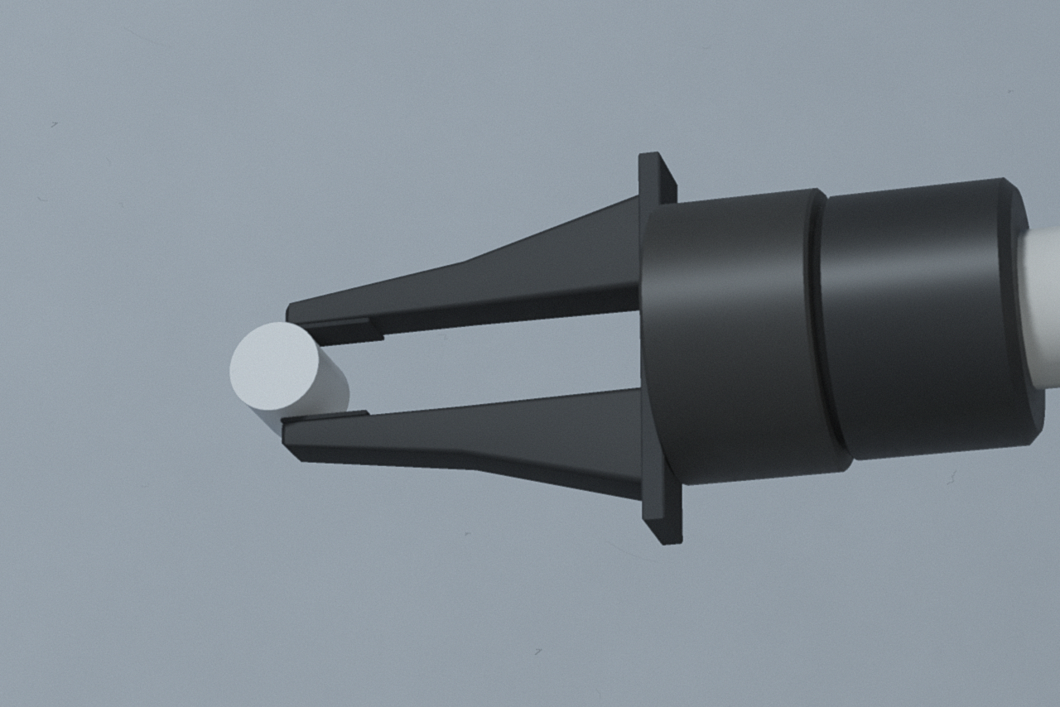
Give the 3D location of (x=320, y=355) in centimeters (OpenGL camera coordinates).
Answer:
(-5.6, -0.1, -87.7)

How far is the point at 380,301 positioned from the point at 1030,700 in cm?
35.2

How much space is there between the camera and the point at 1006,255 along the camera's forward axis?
0.812m

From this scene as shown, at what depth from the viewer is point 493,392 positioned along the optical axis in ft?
3.834

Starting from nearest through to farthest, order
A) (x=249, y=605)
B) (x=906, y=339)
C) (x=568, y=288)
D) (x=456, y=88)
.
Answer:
(x=906, y=339), (x=568, y=288), (x=249, y=605), (x=456, y=88)

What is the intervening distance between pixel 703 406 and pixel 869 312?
0.048 metres

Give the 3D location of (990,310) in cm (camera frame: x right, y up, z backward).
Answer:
(11.3, 1.0, -80.8)

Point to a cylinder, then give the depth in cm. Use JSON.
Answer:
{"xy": [286, 375], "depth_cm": 87.6}

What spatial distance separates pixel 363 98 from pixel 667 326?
0.408 metres

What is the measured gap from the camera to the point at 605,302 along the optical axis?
872mm

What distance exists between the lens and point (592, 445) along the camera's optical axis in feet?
2.787

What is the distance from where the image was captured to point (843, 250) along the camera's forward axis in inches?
32.39

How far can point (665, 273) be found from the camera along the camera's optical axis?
32.69 inches

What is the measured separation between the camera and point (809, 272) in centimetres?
82.3

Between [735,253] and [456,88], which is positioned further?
[456,88]

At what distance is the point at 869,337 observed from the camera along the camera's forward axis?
0.816 meters

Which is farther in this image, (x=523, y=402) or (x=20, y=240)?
(x=20, y=240)

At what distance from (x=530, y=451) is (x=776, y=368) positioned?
2.89 inches
